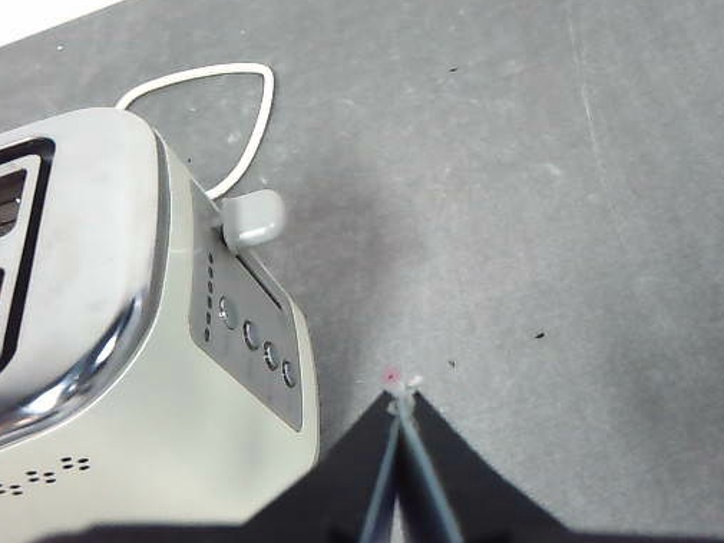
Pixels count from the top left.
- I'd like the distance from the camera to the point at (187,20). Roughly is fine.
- About 666 mm
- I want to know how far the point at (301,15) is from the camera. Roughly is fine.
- About 612 mm
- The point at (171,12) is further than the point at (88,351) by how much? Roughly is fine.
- About 468 mm
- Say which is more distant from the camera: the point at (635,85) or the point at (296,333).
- The point at (635,85)
